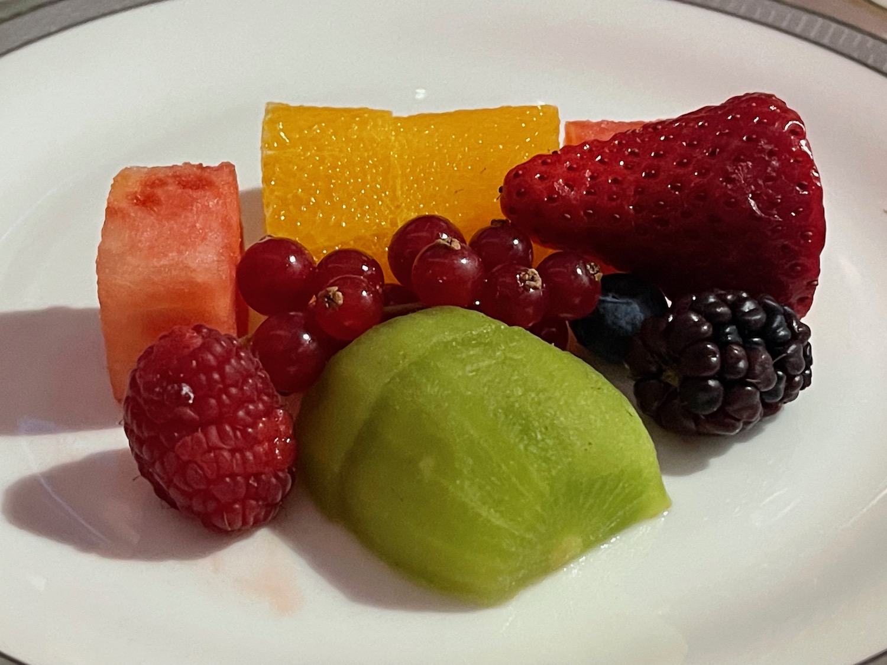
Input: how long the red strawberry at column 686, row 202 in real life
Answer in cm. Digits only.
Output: 4.5
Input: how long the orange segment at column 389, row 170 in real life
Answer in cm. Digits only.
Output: 4.4
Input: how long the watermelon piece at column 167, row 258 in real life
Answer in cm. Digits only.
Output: 3.3
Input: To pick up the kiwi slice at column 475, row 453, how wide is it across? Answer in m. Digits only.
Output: 0.034
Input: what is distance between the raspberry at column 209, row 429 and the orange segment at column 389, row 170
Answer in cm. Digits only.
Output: 5.9
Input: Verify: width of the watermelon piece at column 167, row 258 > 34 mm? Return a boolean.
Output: False
